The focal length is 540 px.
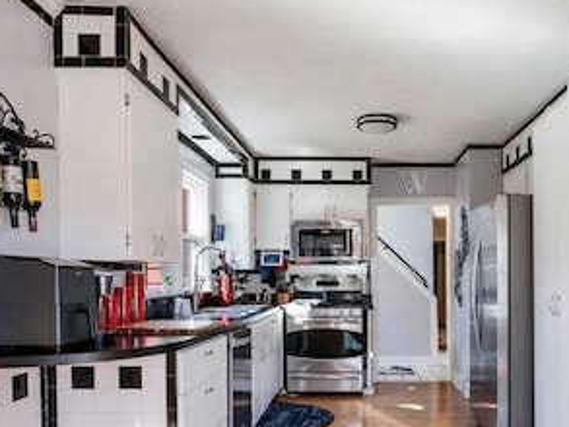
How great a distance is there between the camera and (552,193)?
287 cm

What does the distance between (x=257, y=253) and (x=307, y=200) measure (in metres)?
0.76

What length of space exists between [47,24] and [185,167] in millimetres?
2077

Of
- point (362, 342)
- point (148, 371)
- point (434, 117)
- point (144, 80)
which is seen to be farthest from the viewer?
point (362, 342)

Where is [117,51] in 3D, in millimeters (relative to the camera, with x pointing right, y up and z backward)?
(-775, 761, -2865)

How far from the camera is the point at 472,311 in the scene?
3.91 meters

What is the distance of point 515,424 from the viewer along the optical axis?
123 inches

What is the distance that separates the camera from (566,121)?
273cm

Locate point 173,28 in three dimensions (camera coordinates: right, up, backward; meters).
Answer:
(-0.55, 0.95, -3.06)

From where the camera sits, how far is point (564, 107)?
276 cm

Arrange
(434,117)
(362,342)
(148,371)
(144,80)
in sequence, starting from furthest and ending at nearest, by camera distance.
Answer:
(362,342), (434,117), (144,80), (148,371)

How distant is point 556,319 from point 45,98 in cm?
281

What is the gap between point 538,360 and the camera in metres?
3.00

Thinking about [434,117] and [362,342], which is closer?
[434,117]

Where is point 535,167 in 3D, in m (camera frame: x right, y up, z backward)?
(1.55, 0.28, -3.18)

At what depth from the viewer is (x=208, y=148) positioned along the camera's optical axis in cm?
502

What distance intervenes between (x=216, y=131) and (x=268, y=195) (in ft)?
4.91

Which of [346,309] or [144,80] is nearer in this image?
[144,80]

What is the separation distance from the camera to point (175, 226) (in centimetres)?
347

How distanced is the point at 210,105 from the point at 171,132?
90 cm

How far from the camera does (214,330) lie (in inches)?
116

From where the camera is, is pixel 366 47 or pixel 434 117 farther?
pixel 434 117

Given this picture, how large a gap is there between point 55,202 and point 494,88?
280 cm
